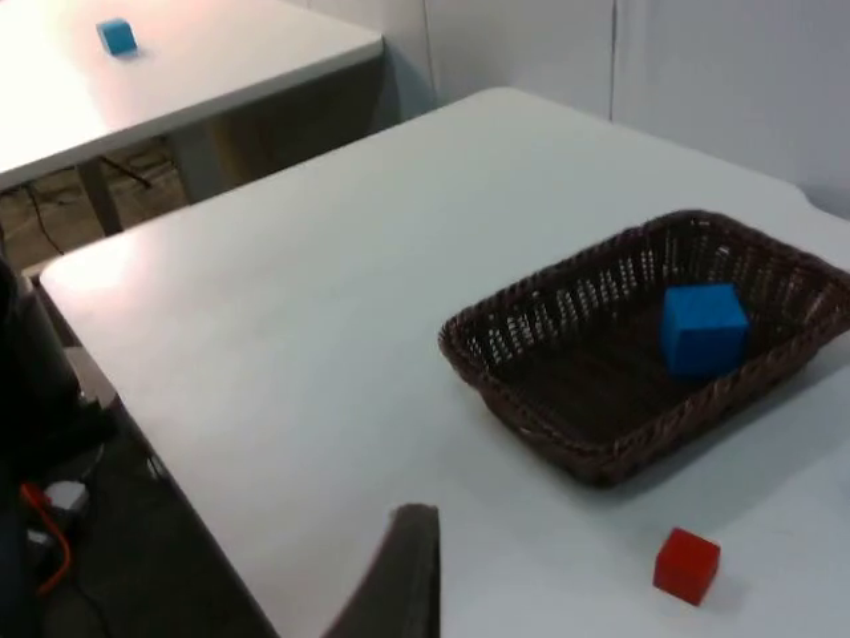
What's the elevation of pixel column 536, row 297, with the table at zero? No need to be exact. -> 2in
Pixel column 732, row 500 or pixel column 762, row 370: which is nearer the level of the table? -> pixel column 732, row 500
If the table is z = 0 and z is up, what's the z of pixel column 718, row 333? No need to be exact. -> 2in
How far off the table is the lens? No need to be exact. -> 17in
